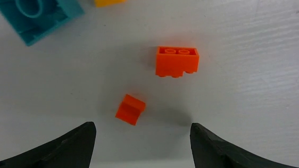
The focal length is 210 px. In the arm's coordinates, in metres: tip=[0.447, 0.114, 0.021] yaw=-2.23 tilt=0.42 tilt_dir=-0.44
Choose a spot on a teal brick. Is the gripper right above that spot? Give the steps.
Teal brick: at (26, 5)
Where the gripper would land: (143, 118)
Error right in the image: about -0.057 m
Error up in the image: about 0.080 m
Image right, in the arm's axes = (cos(yaw), sin(yaw)) = (cos(-2.23), sin(-2.23)) = (-0.612, -0.790)
Image up, in the arm's axes = (-sin(yaw), cos(yaw)) = (0.790, -0.612)
Move = error right * image right + error up * image up = -0.057 * (-0.612, -0.790) + 0.080 * (0.790, -0.612) = (0.098, -0.004) m
Goal = tip + move = (0.447, 0.114) + (0.098, -0.004) = (0.545, 0.110) m
Distance to move = sqrt(0.098^2 + (-0.004)^2) = 0.098 m
Lined up (within 0.02 m)? 0.098 >= 0.02, so no
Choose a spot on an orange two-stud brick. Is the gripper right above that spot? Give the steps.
Orange two-stud brick: at (176, 61)
Where the gripper would land: (143, 118)
Error right in the image: about 0.022 m
Error up in the image: about 0.050 m
Image right, in the arm's axes = (cos(yaw), sin(yaw)) = (cos(-2.23), sin(-2.23)) = (-0.612, -0.790)
Image up, in the arm's axes = (-sin(yaw), cos(yaw)) = (0.790, -0.612)
Move = error right * image right + error up * image up = 0.022 * (-0.612, -0.790) + 0.050 * (0.790, -0.612) = (0.026, -0.048) m
Goal = tip + move = (0.447, 0.114) + (0.026, -0.048) = (0.473, 0.066) m
Distance to move = sqrt(0.026^2 + (-0.048)^2) = 0.055 m
Lined up (within 0.02 m)? 0.055 >= 0.02, so no
